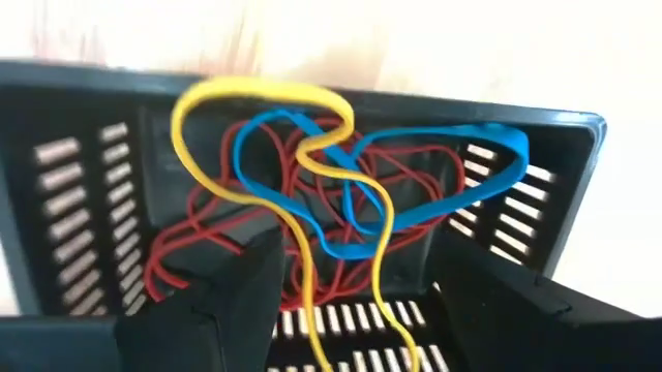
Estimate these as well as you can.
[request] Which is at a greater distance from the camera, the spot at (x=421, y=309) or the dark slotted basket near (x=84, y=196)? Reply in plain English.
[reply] I'd go with the spot at (x=421, y=309).
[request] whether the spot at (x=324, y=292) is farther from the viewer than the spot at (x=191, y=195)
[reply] yes
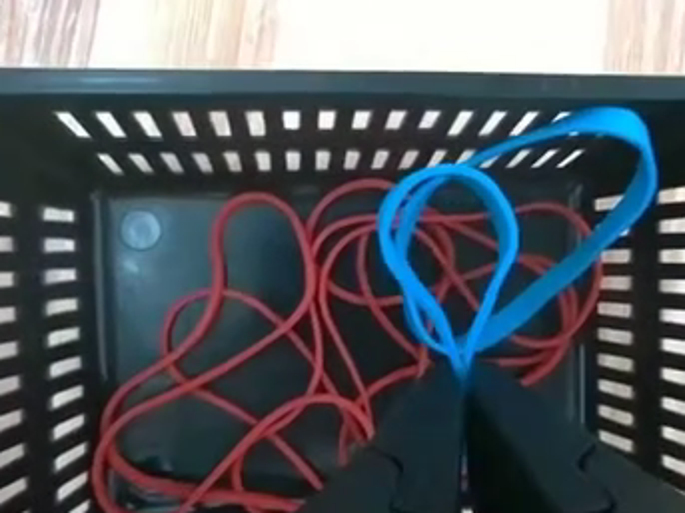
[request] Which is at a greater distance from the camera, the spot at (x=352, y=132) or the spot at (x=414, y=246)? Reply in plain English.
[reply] I'd go with the spot at (x=414, y=246).
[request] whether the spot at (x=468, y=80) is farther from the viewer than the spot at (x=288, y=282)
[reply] no
